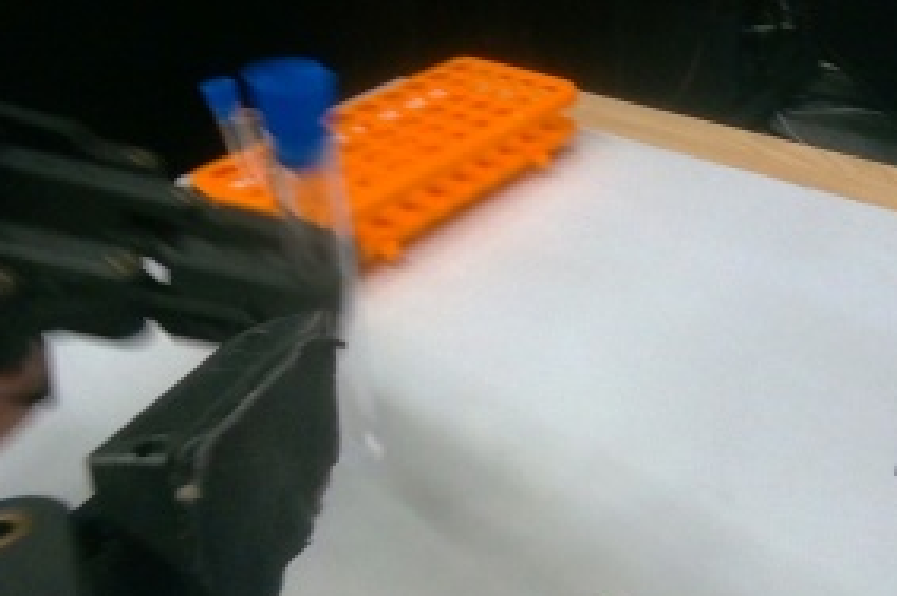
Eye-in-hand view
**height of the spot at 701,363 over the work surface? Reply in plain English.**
It's 0 mm up.

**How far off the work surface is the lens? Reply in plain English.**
It's 233 mm up.

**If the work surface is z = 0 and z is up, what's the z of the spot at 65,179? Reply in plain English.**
It's 161 mm up.

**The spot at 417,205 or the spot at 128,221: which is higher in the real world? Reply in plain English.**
It's the spot at 128,221.

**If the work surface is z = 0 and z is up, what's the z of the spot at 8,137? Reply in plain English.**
Its height is 168 mm.

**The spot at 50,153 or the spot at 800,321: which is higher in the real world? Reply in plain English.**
It's the spot at 50,153.

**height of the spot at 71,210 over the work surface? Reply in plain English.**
It's 154 mm up.

